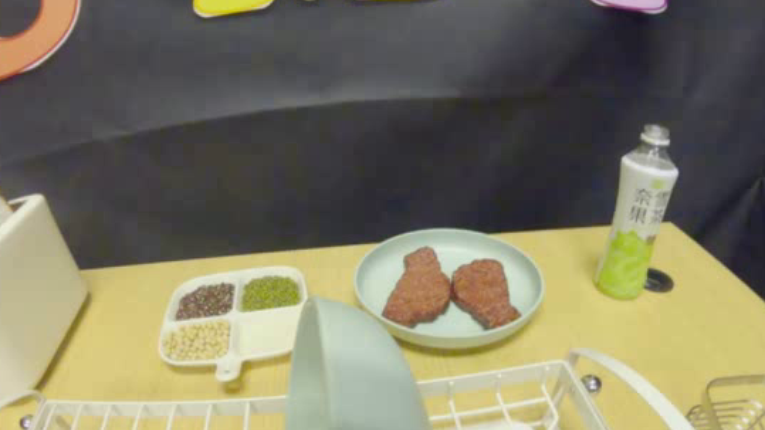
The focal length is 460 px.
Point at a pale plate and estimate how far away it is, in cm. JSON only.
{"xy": [453, 334], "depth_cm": 39.8}
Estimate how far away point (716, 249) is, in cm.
82.0
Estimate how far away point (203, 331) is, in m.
0.44
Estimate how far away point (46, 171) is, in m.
0.54
